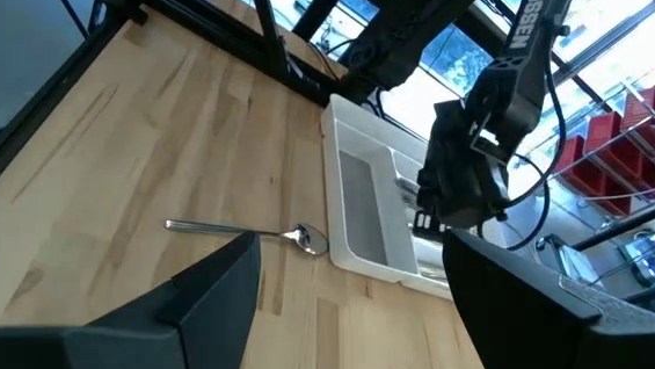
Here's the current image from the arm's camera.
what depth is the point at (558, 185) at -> 362 cm
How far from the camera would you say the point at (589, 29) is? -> 345 cm
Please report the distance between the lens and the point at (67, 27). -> 43 cm
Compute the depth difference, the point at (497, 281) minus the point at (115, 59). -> -36 cm
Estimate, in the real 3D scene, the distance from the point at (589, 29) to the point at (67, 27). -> 424 cm
